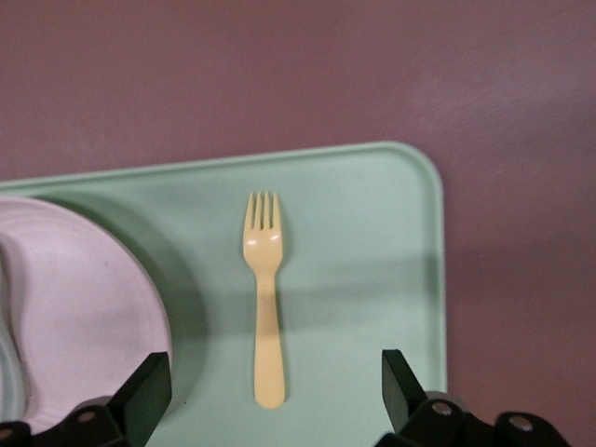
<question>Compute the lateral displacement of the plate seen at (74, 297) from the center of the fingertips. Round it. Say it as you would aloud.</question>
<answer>Left by six inches</answer>
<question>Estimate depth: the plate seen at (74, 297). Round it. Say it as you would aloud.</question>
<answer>Ten inches</answer>
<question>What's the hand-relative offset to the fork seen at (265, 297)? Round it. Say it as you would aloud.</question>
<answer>Left by zero inches / up by zero inches / forward by three inches</answer>
